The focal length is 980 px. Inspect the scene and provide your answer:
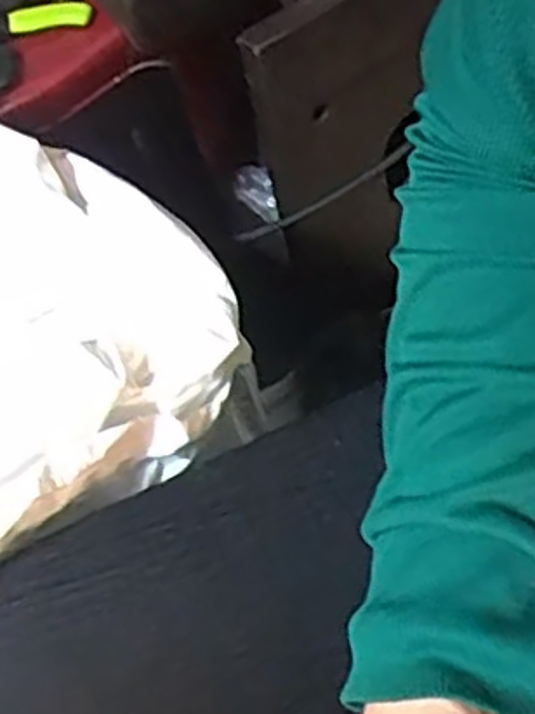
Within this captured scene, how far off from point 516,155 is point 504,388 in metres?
0.087

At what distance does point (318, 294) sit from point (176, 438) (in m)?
0.386

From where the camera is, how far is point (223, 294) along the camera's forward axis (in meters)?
0.495

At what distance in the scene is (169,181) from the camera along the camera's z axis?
833mm

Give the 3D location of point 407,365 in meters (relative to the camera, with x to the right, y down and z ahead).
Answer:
(0.055, 0.003, 0.385)

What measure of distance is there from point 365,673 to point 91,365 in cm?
18.6

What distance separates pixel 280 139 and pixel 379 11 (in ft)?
0.371

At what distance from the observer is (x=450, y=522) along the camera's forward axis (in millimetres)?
347

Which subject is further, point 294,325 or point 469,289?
point 294,325

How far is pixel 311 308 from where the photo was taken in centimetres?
83.4

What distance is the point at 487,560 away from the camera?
346 mm

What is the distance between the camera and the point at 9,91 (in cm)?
65.2

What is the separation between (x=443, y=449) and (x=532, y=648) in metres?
0.076

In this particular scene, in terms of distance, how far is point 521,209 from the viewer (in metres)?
0.376

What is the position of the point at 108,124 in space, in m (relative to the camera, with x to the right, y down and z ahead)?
(-0.117, -0.172, 0.732)

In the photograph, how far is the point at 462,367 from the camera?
14.52 inches

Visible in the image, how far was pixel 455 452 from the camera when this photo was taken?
35.9 centimetres

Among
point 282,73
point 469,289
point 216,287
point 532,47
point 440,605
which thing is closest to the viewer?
point 532,47

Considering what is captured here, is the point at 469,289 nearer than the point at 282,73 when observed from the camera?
Yes

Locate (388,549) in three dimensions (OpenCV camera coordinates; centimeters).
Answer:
(4.5, 7.1, 36.2)

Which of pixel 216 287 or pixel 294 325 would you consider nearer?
pixel 216 287

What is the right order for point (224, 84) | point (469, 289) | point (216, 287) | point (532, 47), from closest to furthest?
point (532, 47) < point (469, 289) < point (216, 287) < point (224, 84)

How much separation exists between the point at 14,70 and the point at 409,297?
38.8 cm
